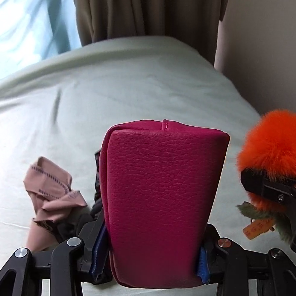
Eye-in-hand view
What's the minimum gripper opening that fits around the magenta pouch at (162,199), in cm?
Roughly 5.1 centimetres
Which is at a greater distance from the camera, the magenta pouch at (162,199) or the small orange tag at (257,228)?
The small orange tag
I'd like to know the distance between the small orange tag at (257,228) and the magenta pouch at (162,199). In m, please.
Roughly 0.083 metres
